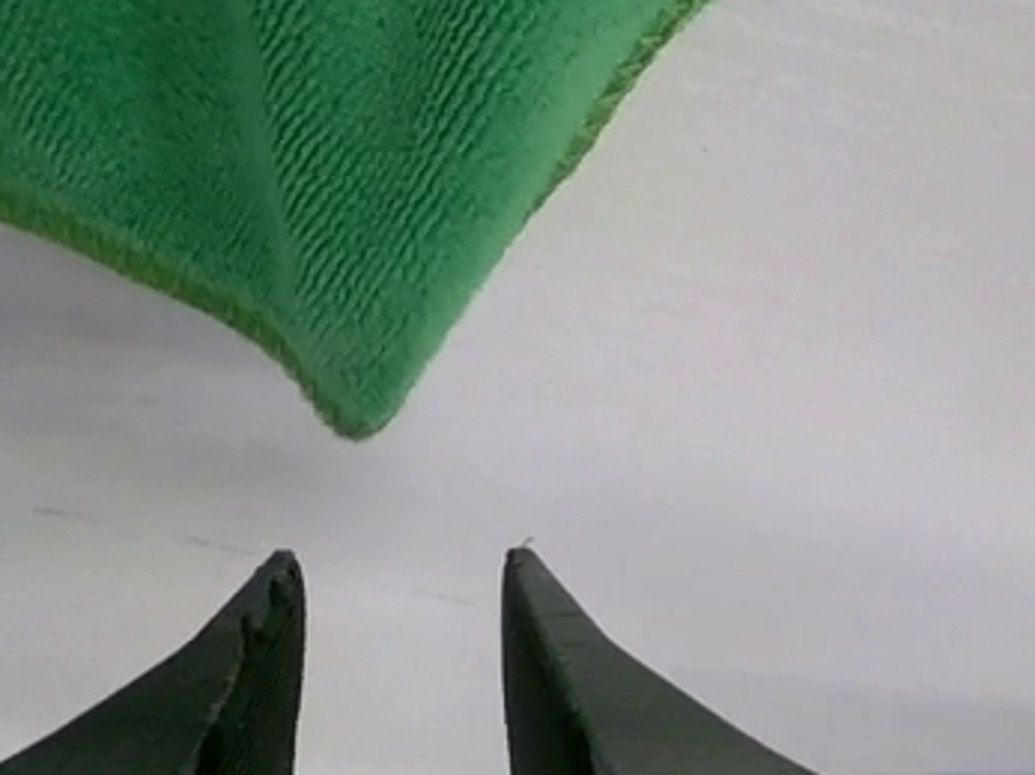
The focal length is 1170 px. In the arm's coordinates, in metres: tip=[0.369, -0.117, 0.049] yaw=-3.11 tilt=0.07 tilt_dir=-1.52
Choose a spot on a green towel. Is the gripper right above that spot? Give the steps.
Green towel: at (260, 7)
Spot straight below the gripper: (399, 422)
Gap right in the image ≈ -0.013 m
Gap up in the image ≈ 0.066 m
Image right, in the arm's axes = (cos(yaw), sin(yaw)) = (cos(-3.11), sin(-3.11)) = (-1.000, -0.032)
Image up, in the arm's axes = (-sin(yaw), cos(yaw)) = (0.032, -1.000)
Move = gap right · image right + gap up · image up = -0.013 · (-1.000, -0.032) + 0.066 · (0.032, -1.000) = (0.015, -0.066) m
New position = tip + move = (0.369, -0.117) + (0.015, -0.066) = (0.384, -0.183) m
Distance to move = √(0.015² + (-0.066)²) = 0.068 m
Lined up (within 0.02 m)? 0.068 ≥ 0.02, so no
